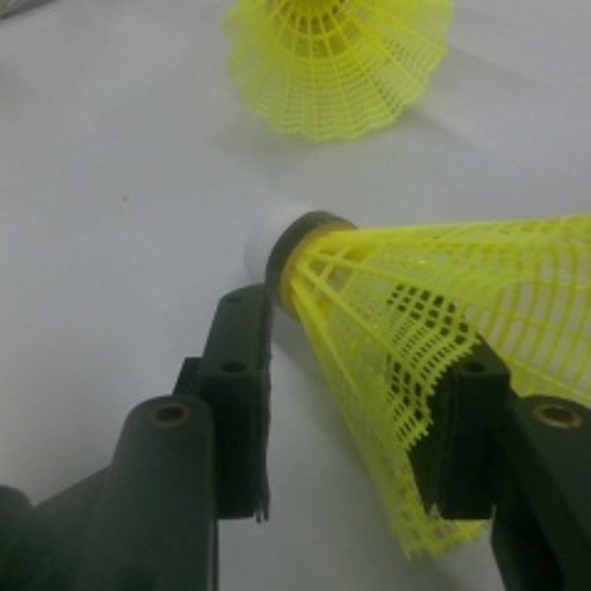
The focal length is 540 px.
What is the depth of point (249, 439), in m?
0.07
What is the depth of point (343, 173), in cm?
16.6
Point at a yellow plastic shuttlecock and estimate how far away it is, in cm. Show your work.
Position in the image: (336, 60)
Edges: (230, 70), (432, 70)
Size in pixels = 432 - 230 = 202 px
True size ≈ 6.5 cm
Depth = focal length · true size / size in pixels = 540 · 6.5 / 202 = 17.4 cm
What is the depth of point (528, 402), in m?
0.07
